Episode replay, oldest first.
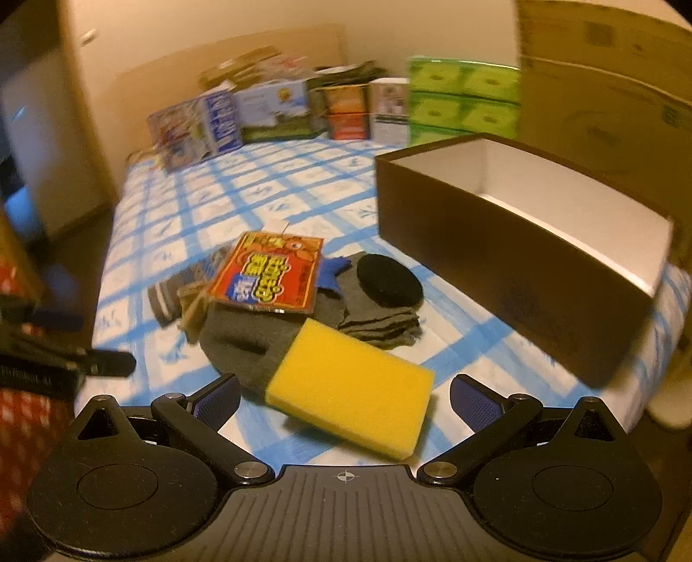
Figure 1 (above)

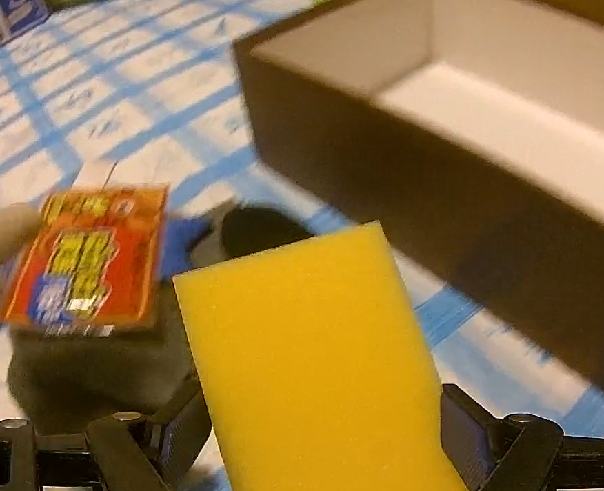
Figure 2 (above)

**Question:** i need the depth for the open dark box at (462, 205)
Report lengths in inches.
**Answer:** 10.9 inches

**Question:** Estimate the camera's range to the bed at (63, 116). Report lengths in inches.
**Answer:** 23.0 inches

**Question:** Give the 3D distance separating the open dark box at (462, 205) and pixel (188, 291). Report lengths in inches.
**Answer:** 7.2 inches

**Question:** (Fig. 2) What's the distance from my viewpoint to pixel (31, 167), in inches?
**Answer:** 20.2 inches

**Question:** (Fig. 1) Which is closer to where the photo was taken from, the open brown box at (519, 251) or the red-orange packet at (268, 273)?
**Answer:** the open brown box

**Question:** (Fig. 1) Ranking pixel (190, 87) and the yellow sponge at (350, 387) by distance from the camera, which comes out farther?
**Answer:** pixel (190, 87)

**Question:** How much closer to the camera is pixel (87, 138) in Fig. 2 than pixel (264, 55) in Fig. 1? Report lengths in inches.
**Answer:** 28.8 inches

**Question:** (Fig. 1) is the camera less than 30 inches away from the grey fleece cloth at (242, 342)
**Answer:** yes

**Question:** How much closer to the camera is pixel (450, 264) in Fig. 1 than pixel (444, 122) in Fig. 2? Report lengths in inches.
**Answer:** 4.5 inches

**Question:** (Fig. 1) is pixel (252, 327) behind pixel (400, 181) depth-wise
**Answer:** no

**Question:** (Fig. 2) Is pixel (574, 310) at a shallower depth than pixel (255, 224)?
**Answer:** yes

